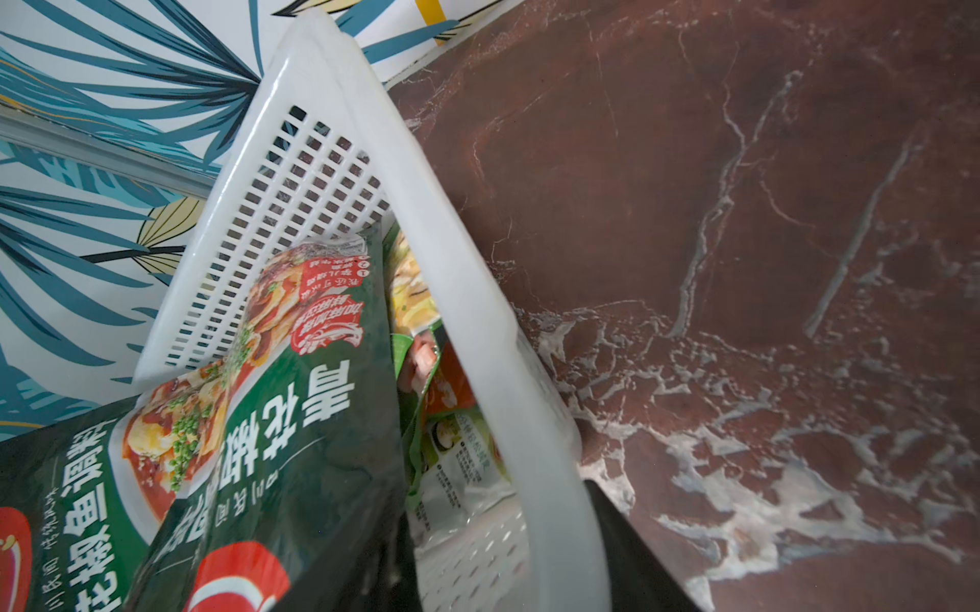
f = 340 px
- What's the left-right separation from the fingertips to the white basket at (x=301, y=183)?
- 4.7 inches to the left.
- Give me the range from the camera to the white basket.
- Roughly 8.8 inches.
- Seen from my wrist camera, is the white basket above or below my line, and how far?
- Jog 2.0 inches up.
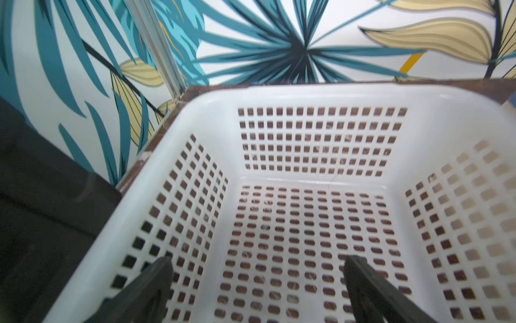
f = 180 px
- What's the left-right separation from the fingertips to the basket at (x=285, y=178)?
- 1.5 inches to the right.
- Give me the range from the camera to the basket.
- Roughly 9.4 inches.
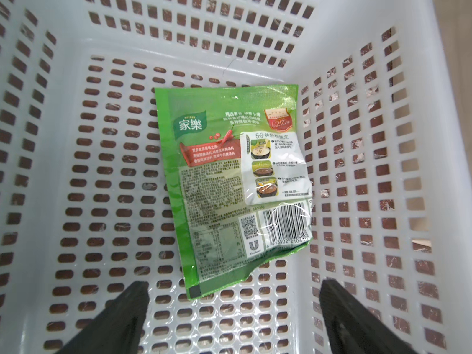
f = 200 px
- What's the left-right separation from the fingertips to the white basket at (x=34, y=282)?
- 4.9 inches to the left.
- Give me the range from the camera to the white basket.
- Roughly 4.8 inches.
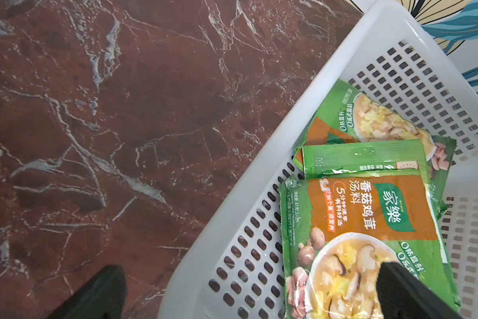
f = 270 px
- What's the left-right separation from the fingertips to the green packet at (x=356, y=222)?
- 4.0 inches to the right.
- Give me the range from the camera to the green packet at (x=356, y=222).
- Roughly 10.1 inches.
